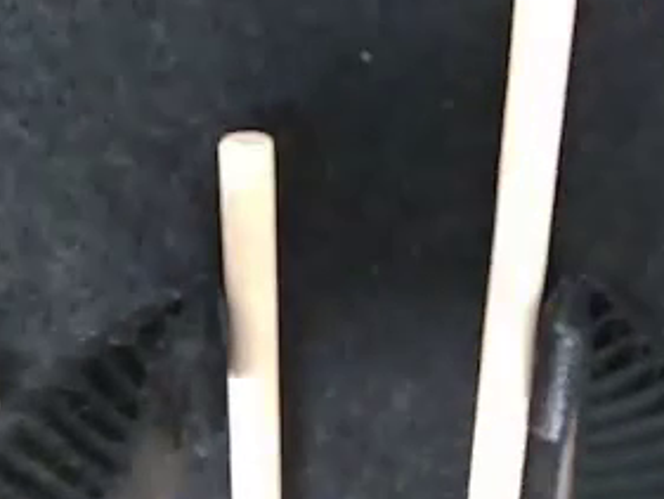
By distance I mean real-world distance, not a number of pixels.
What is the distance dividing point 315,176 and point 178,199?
15 mm

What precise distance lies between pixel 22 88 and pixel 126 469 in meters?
0.042

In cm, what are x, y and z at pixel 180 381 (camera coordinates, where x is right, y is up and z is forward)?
(-1.6, -1.4, 11.5)

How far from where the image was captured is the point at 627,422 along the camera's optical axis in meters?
0.104

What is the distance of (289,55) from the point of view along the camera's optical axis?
0.111 metres

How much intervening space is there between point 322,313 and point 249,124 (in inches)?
0.93

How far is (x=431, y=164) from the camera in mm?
116

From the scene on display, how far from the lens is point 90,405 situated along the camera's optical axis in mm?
105

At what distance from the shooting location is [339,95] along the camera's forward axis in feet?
0.371

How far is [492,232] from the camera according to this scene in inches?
4.67

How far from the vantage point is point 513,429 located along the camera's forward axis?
127 mm

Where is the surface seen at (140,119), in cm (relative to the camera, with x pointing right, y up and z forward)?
(-2.1, 1.4, 11.4)

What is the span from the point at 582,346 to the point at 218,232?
0.041 metres

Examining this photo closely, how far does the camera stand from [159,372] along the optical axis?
0.363 ft

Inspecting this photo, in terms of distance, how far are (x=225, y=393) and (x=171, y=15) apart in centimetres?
4.5

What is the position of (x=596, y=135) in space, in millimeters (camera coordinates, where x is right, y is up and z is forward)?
(28, 12, 115)

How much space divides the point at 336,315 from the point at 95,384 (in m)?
0.029

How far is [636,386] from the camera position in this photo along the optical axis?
0.351 ft
